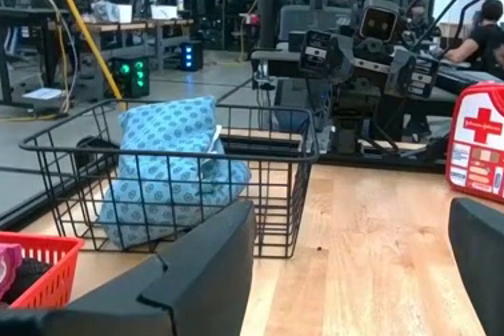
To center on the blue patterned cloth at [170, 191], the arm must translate left.
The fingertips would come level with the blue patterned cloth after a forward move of 29 centimeters.
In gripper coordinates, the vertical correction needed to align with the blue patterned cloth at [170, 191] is 14 centimeters down.
